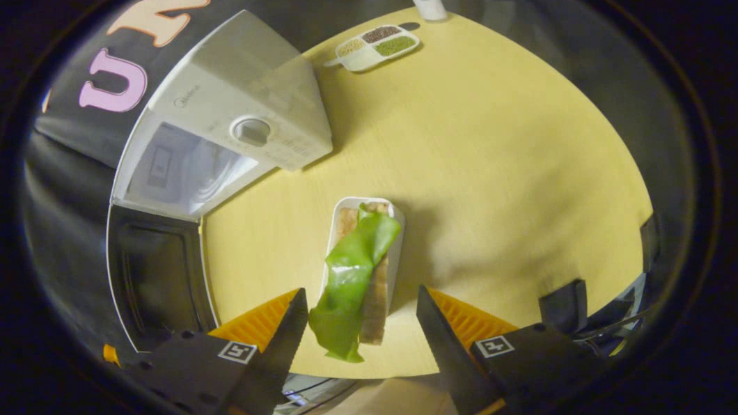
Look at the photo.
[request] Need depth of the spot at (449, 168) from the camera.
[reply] Around 0.244 metres.
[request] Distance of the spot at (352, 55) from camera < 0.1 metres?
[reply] No.
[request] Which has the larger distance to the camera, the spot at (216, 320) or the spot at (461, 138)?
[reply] The spot at (216, 320).
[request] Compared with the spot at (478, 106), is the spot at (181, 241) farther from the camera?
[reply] Yes.
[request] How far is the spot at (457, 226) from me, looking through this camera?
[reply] Around 0.229 metres.
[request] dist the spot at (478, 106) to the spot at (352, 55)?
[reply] Around 0.270 metres.
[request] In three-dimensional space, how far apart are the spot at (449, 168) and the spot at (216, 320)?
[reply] Around 0.580 metres.
